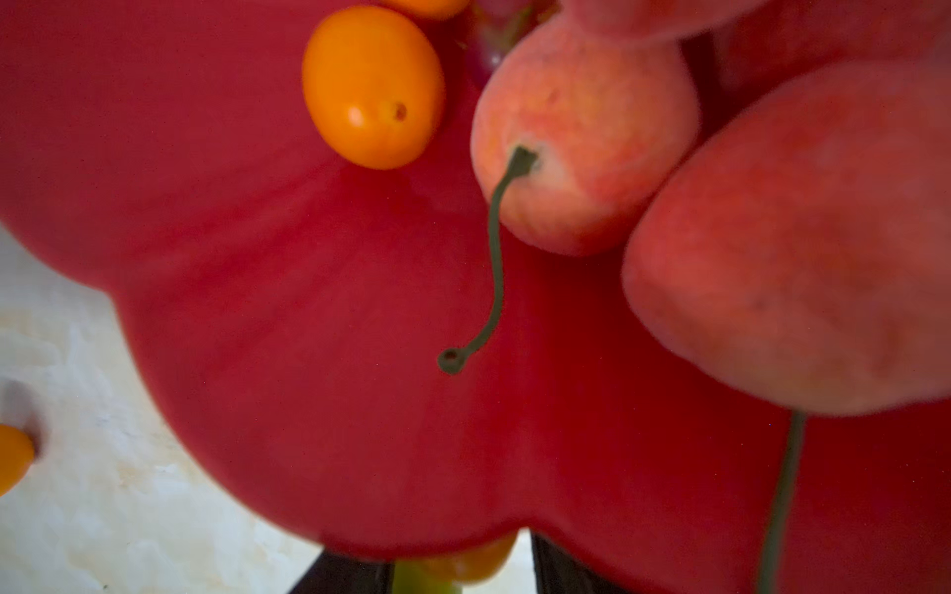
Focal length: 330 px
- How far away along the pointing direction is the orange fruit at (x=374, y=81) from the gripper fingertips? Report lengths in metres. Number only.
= 0.020
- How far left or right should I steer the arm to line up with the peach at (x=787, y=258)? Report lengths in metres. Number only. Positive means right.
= 0.036
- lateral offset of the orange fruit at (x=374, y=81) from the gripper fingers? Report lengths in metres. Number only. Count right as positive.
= -0.018
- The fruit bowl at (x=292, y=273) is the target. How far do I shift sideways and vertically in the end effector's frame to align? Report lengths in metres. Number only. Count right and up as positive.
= [-0.040, 0.053]
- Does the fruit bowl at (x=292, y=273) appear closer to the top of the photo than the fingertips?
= yes
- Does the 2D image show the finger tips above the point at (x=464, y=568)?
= yes
